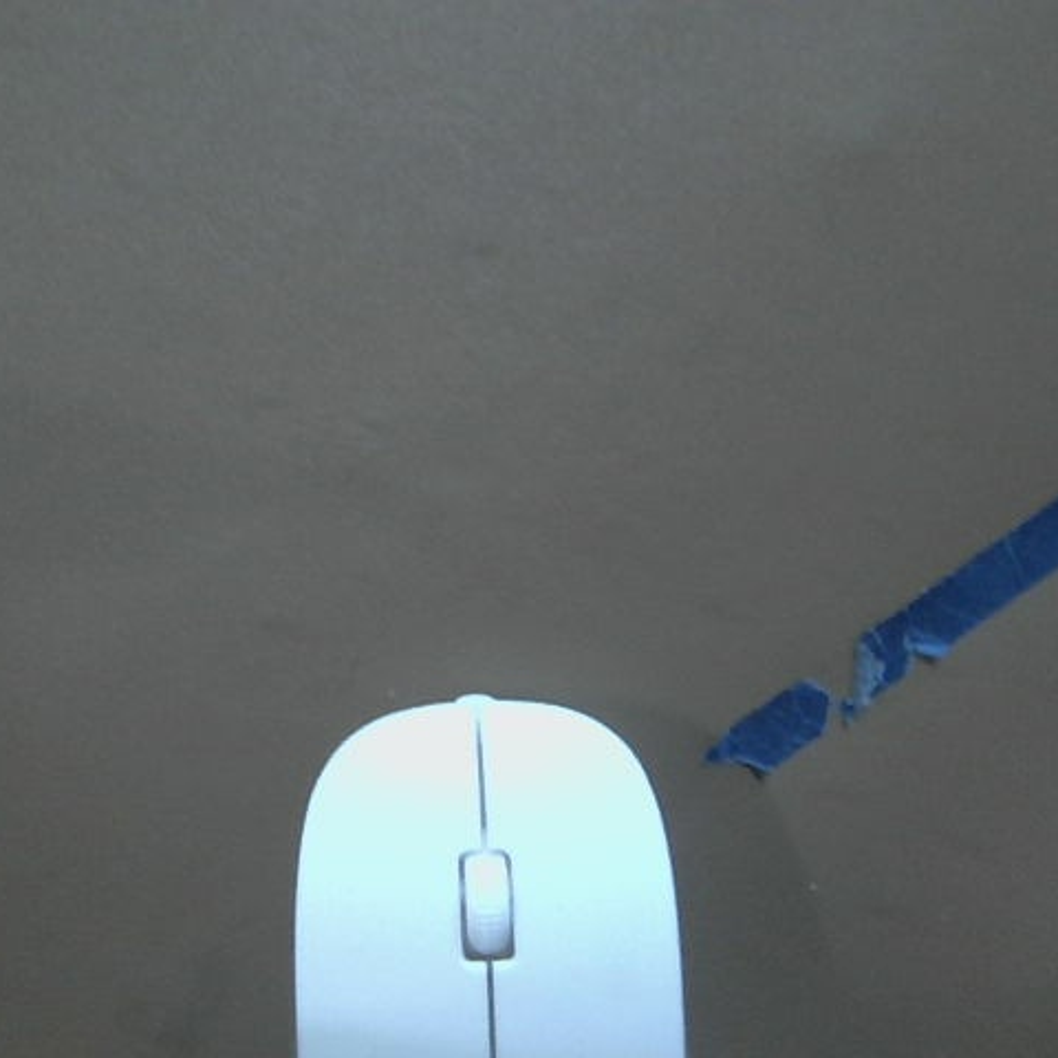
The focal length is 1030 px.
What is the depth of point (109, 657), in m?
0.165
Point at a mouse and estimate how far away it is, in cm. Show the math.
Position in the image: (486, 913)
Edges: (298, 876), (673, 876)
Span in pixels = 673 - 298 = 375 px
True span ≈ 5.3 cm
Distance = focal length · true span / span in pixels = 1030 · 5.3 / 375 = 14.6 cm
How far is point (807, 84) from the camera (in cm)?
15.6
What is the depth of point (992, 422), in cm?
16.2
